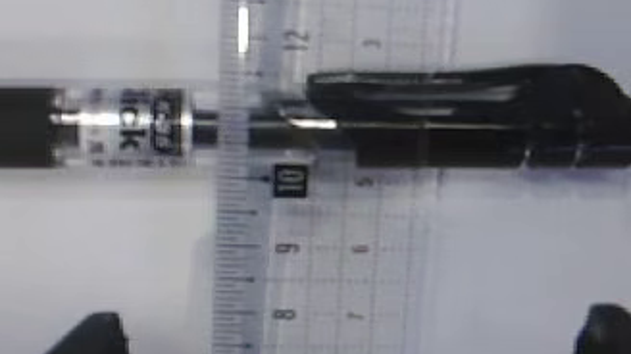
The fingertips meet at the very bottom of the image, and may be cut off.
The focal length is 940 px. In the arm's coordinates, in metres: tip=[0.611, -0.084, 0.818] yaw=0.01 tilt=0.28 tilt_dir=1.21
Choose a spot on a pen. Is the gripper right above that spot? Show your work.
Pen: pixel (510, 116)
Going straight down, the gripper lands at: (331, 288)
Offset right in the image ≈ 0.025 m
Offset up in the image ≈ 0.027 m
Image right, in the arm's axes = (cos(yaw), sin(yaw)) = (cos(0.01), sin(0.01)) = (1.000, 0.010)
Image up, in the arm's axes = (-sin(yaw), cos(yaw)) = (-0.010, 1.000)
Move = offset right * image right + offset up * image up = 0.025 * (1.000, 0.010) + 0.027 * (-0.010, 1.000) = (0.025, 0.027) m
Goal = tip + move = (0.611, -0.084) + (0.025, 0.027) = (0.636, -0.057) m
Length of the move = sqrt(0.025^2 + 0.027^2) = 0.037 m
Lined up (within 0.02 m)? 0.037 >= 0.02, so no
